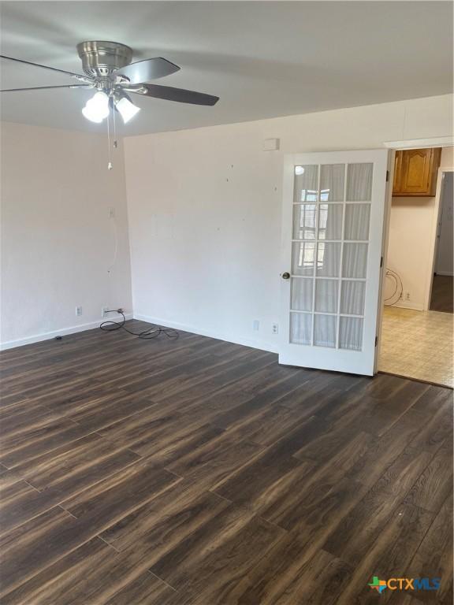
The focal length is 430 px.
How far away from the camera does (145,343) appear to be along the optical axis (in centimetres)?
518

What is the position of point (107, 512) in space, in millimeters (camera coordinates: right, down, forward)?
(-654, 1150, 2346)

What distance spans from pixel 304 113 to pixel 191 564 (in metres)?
3.81

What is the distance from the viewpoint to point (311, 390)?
3.87 m

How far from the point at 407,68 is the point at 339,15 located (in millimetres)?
1017

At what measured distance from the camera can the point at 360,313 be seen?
4074 millimetres

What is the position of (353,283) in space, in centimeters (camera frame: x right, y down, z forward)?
(120, -18, 407)

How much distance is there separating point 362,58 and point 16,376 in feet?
13.1

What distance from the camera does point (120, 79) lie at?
8.00 ft

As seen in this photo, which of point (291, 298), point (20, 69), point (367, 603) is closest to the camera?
point (367, 603)

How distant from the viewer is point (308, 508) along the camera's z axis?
2.37m

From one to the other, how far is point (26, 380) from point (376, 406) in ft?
10.6

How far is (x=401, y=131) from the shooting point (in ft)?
12.1

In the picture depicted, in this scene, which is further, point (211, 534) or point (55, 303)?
point (55, 303)

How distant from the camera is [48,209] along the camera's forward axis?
5.10m

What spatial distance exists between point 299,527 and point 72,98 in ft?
11.5

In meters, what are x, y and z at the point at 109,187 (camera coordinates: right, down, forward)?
(-1.57, -1.54, 5.70)

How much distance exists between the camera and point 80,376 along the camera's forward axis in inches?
167

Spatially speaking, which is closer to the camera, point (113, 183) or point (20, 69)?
point (20, 69)

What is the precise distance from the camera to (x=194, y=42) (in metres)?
2.29

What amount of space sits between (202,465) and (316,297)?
6.97ft

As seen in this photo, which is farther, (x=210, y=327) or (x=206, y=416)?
(x=210, y=327)

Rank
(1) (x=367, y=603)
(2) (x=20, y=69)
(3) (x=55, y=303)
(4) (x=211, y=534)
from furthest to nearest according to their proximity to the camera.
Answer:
(3) (x=55, y=303)
(2) (x=20, y=69)
(4) (x=211, y=534)
(1) (x=367, y=603)
